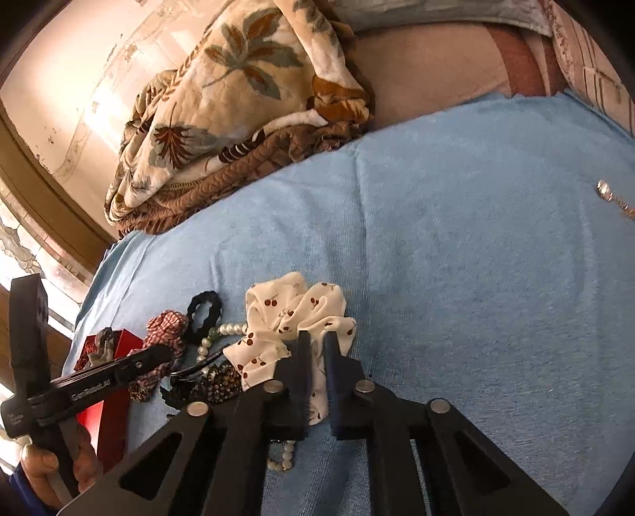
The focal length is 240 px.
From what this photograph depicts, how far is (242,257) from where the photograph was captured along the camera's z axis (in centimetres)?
24.8

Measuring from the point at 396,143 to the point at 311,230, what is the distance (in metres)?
0.156

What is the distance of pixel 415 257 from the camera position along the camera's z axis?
6.06 inches

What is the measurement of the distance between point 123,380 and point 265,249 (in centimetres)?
17.5

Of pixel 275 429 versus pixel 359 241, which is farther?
pixel 359 241

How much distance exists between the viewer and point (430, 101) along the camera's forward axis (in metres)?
0.261

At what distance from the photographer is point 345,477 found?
95 mm

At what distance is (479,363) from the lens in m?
0.099

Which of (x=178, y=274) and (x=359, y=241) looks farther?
(x=178, y=274)

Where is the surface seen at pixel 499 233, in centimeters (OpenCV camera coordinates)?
(12.7, -2.8, 12.9)

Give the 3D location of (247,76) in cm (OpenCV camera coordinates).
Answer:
(-8.8, -26.6, 23.7)

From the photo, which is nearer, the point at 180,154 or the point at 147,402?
the point at 147,402

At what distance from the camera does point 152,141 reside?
0.994ft

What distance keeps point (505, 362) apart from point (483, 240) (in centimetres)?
8.2

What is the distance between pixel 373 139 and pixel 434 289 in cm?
23.2

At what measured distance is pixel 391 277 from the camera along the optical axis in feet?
0.508

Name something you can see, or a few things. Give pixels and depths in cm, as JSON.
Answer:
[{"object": "cherry scrunchie", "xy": [293, 314], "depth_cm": 12.7}]

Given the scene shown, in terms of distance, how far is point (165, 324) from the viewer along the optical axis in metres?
0.191
